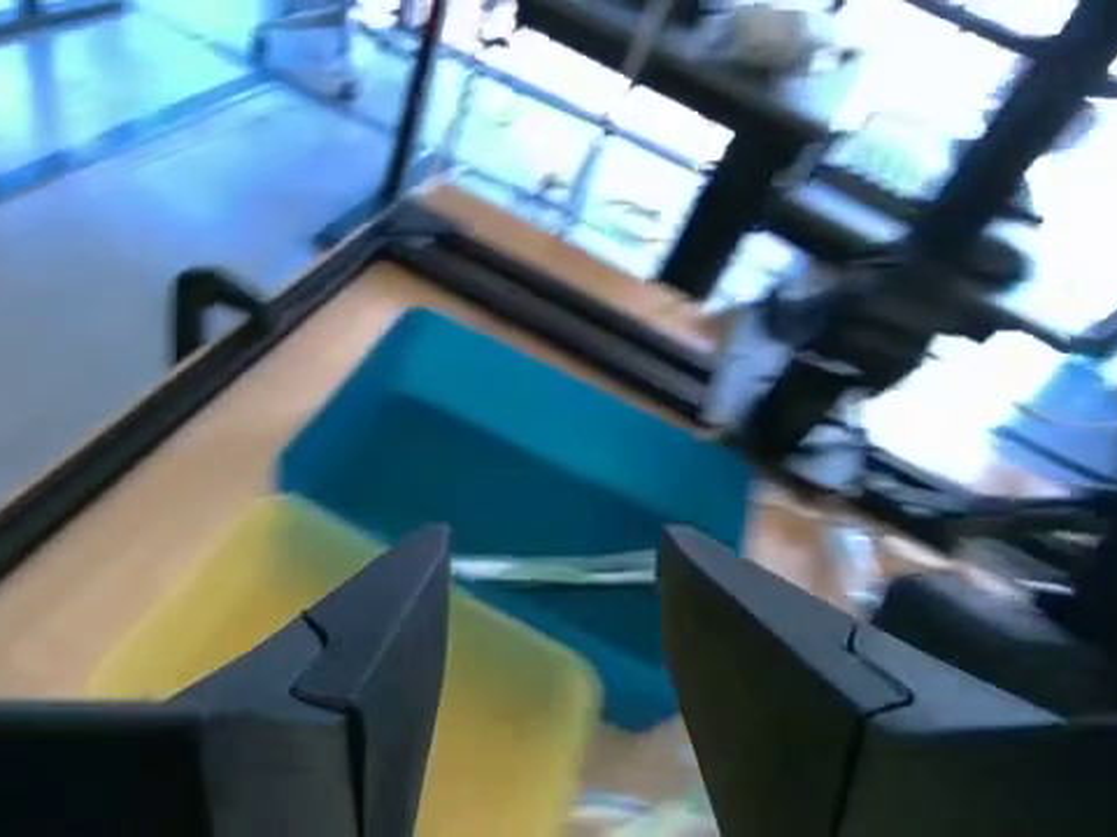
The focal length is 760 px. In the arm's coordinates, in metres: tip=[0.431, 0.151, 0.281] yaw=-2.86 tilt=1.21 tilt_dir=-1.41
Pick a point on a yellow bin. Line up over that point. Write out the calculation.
Yellow bin: at (517, 710)
Going straight down, the gripper lands: below the image
Offset right in the image ≈ 0.092 m
Offset up in the image ≈ 0.123 m
Image right, in the arm's axes = (cos(yaw), sin(yaw)) = (cos(-2.86), sin(-2.86)) = (-0.961, -0.278)
Image up, in the arm's axes = (-sin(yaw), cos(yaw)) = (0.278, -0.961)
Move = offset right × image right + offset up × image up = 0.092 × (-0.961, -0.278) + 0.123 × (0.278, -0.961) = (-0.054, -0.144) m
New position = tip + move = (0.431, 0.151) + (-0.054, -0.144) = (0.377, 0.007) m
Length of the move = √((-0.054)² + (-0.144)²) = 0.154 m
Already lined up (within 0.02 m)? 0.154 ≥ 0.02, so no
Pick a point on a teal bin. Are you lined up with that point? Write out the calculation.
Teal bin: at (461, 438)
Going straight down, the gripper lands: below the image
Offset right in the image ≈ 0.056 m
Offset up in the image ≈ 0.315 m
Image right, in the arm's axes = (cos(yaw), sin(yaw)) = (cos(-2.86), sin(-2.86)) = (-0.961, -0.278)
Image up, in the arm's axes = (-sin(yaw), cos(yaw)) = (0.278, -0.961)
Move = offset right × image right + offset up × image up = 0.056 × (-0.961, -0.278) + 0.315 × (0.278, -0.961) = (0.034, -0.318) m
New position = tip + move = (0.431, 0.151) + (0.034, -0.318) = (0.465, -0.167) m
Length of the move = √(0.034² + (-0.318)²) = 0.320 m
Lined up (within 0.02 m)? 0.320 ≥ 0.02, so no
